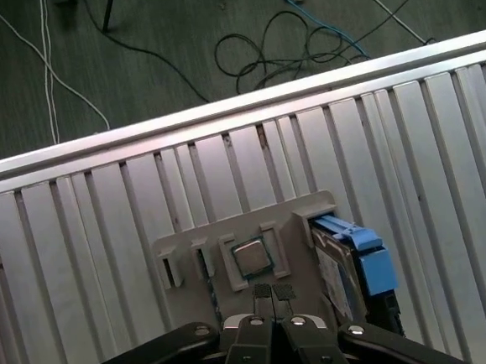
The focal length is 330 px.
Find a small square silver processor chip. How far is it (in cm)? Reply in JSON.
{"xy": [253, 258], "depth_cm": 35.5}
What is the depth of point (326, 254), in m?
0.296
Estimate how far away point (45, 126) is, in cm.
120.0
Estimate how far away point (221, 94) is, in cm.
122.8
